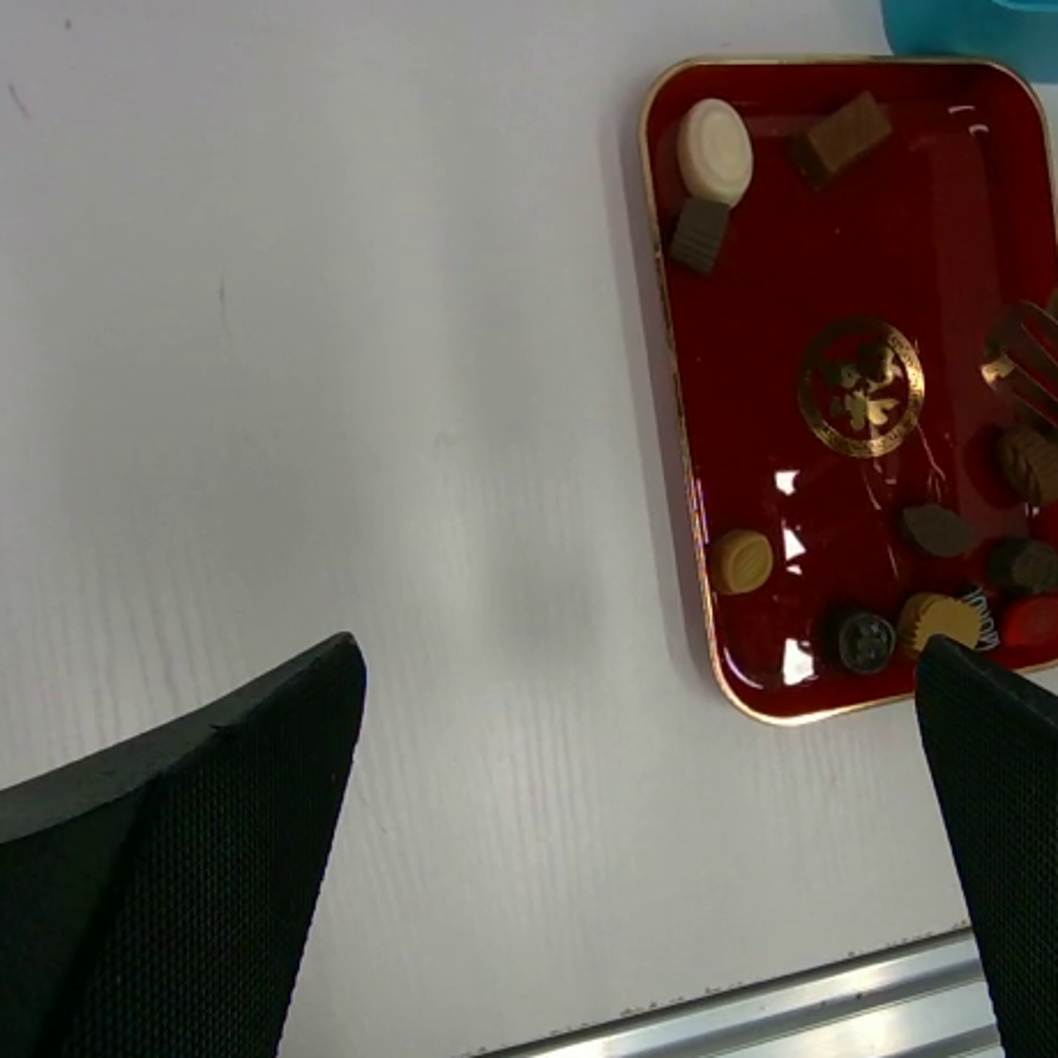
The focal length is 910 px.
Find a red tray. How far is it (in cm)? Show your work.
Location: (904, 259)
Opposite edges: (835, 64), (908, 698)
Apparent size = √((908 − 835)² + (698 − 64)²) = 638 px
Physical size ≈ 23.7 cm
Depth = focal length × physical size ÷ apparent size = 910 × 23.7 ÷ 638 = 33.8 cm
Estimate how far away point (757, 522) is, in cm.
34.1
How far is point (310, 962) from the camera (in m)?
0.302
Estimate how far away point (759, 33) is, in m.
0.341
